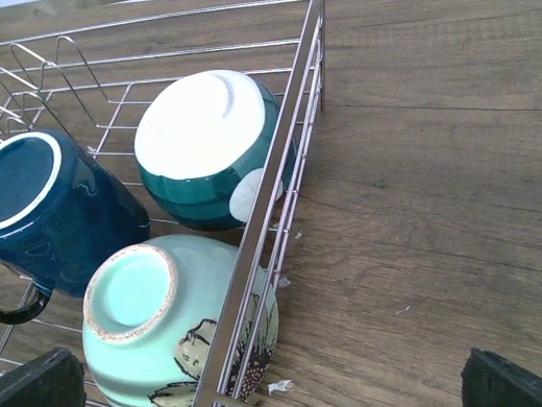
1. how much to nudge the hand left or right for the mug seen at (40, 207)
1: 128mm right 2: 128mm left
2
2. Approach-axis distance from fingertips to the mug seen at (40, 207), please.
1: 36mm 2: 133mm 3: 69mm
2
